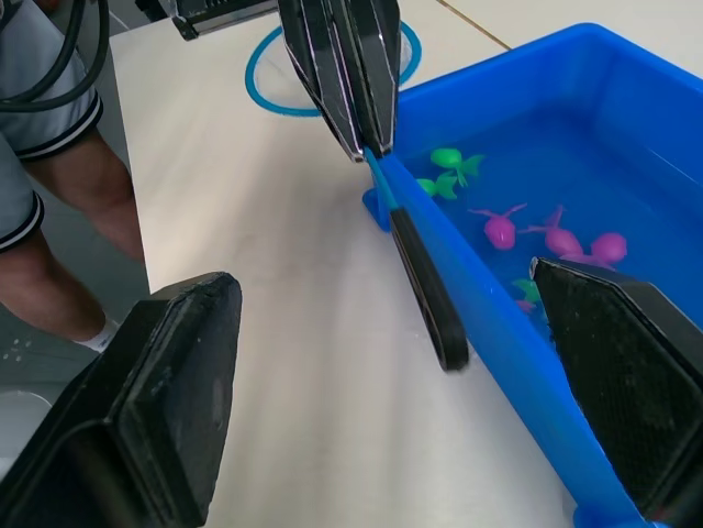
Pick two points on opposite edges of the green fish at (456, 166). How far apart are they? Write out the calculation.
Real size ≈ 3.3 cm
Edge pixels: (432, 161), (478, 172)
Size in the image = √((478 - 432)² + (172 - 161)²) = 47 px
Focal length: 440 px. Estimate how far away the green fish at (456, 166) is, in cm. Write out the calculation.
Distance = focal length × real size / size in the image = 440 × 3.3 / 47 = 30.9 cm
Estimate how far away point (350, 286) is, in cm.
28.8
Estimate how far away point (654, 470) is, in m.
0.062
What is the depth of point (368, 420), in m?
0.237
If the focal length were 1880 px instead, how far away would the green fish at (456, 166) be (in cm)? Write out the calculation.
Distance = focal length × real size / size in the image = 1880 × 3.3 / 47 = 132.0 cm
